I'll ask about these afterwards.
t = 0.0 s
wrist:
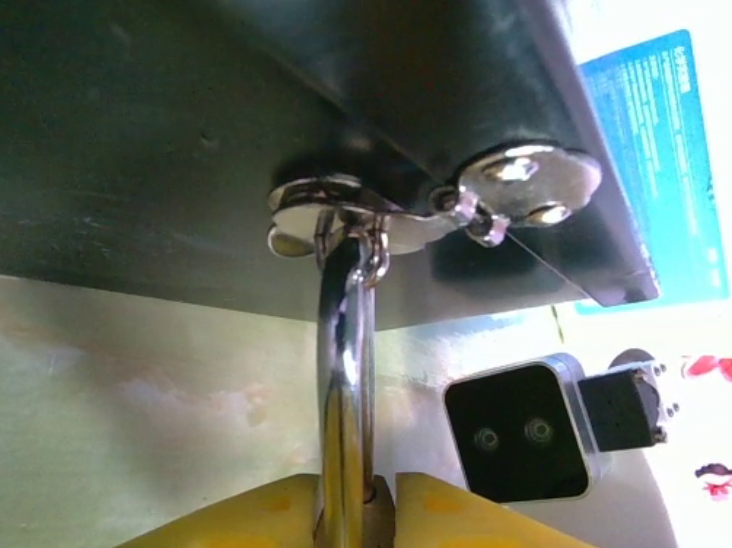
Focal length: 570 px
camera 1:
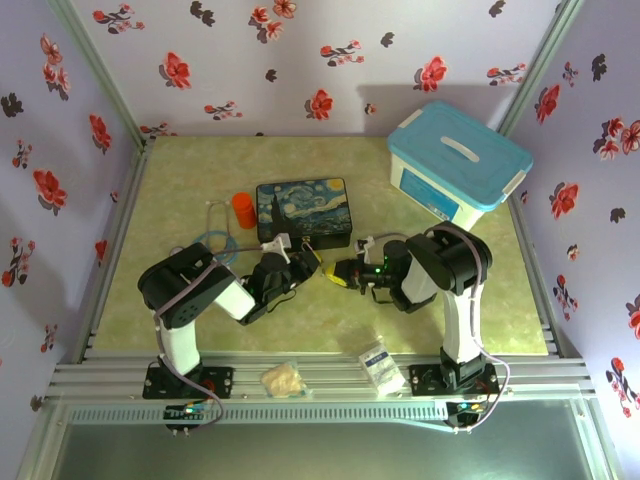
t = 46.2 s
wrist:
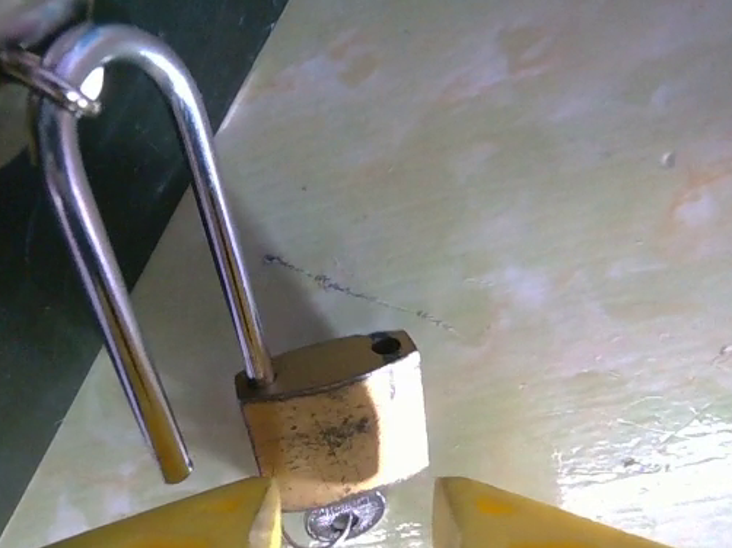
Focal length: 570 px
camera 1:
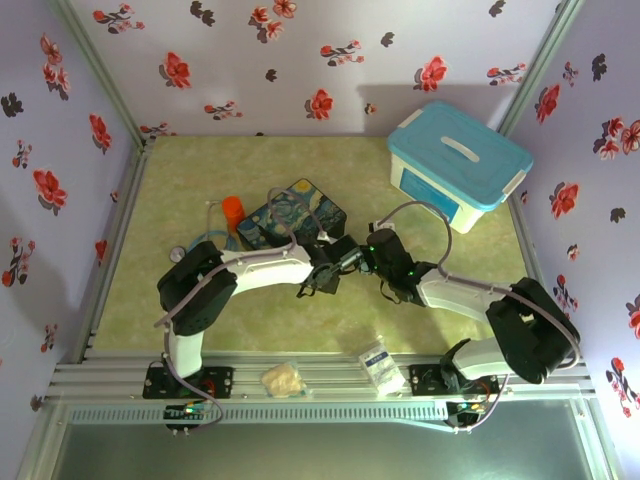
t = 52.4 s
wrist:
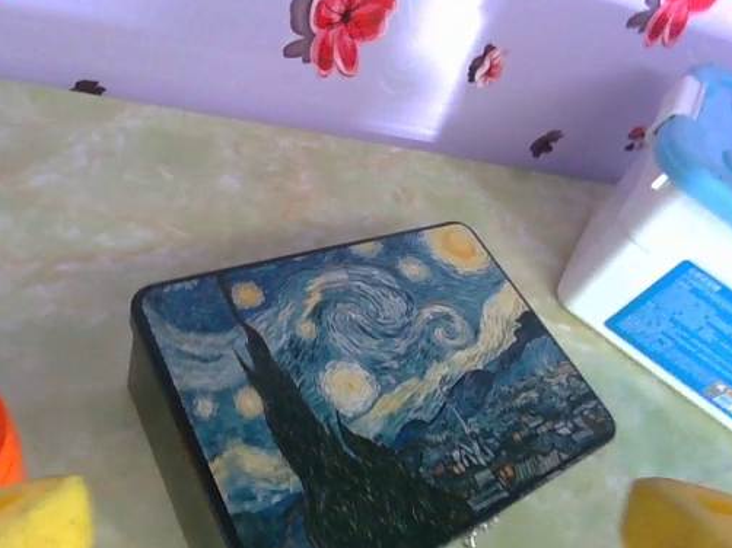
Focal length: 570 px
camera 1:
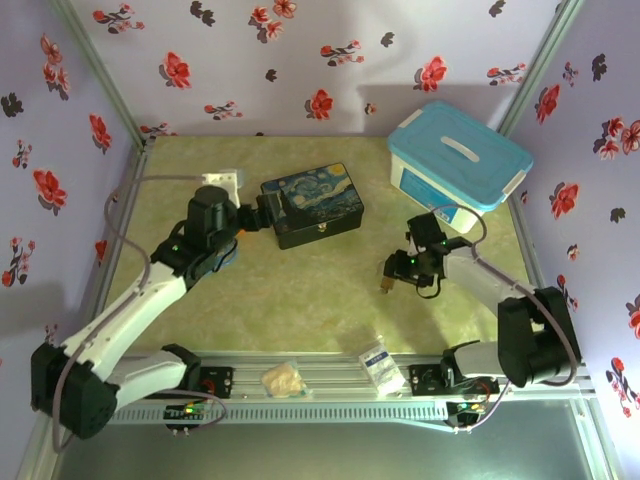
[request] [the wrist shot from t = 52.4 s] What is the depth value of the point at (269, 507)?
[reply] approximately 24.5 cm
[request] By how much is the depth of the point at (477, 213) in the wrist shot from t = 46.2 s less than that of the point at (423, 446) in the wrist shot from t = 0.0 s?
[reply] 10.2 cm
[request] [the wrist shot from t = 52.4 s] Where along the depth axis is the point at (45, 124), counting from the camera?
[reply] approximately 44.5 cm
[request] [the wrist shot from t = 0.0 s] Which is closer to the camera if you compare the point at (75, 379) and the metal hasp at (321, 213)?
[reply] the metal hasp at (321, 213)
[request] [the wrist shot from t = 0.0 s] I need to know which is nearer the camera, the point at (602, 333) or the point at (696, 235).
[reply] the point at (696, 235)
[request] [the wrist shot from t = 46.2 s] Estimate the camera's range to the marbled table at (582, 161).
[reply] approximately 10.3 cm
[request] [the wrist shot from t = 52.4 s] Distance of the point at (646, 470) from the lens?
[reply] approximately 45.5 cm
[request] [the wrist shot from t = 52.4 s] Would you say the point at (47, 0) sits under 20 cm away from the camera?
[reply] no
